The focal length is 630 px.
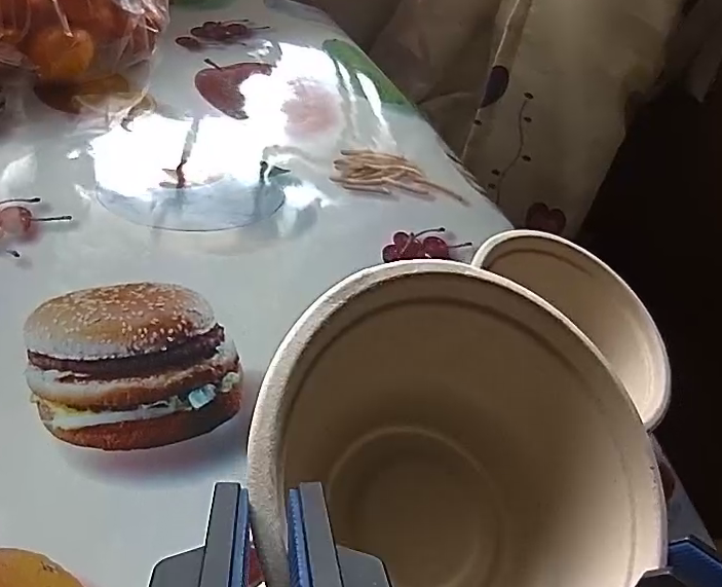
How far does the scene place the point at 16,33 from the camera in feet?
1.045

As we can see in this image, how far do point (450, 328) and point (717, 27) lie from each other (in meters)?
0.926

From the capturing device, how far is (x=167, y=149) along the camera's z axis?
0.354m

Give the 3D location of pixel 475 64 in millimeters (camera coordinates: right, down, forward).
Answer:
(146, -280, 735)

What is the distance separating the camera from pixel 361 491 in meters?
0.180

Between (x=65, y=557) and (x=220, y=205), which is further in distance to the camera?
(x=220, y=205)

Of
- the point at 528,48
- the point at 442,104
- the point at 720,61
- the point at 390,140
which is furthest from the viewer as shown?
the point at 720,61

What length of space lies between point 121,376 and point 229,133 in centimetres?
19.8

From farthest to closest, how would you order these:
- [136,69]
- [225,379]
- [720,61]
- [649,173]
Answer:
1. [649,173]
2. [720,61]
3. [136,69]
4. [225,379]

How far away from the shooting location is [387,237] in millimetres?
381

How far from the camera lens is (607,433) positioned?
0.599ft

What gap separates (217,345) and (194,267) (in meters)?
0.047

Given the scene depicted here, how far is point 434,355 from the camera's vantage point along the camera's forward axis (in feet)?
0.612

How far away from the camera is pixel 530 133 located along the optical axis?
0.583 m

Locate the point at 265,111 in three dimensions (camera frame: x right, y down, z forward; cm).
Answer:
(-6.3, -12.6, 42.1)

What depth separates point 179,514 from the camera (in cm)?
22.0

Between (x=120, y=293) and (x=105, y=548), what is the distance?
12.0cm

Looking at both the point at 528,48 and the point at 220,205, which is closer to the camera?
the point at 220,205

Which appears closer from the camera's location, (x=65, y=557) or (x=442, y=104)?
(x=65, y=557)

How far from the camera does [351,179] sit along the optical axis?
15.96 inches

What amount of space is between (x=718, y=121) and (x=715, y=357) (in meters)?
0.363

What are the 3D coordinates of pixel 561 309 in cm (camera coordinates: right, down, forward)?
(12.1, 0.8, 36.7)

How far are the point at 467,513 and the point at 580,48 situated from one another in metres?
0.484
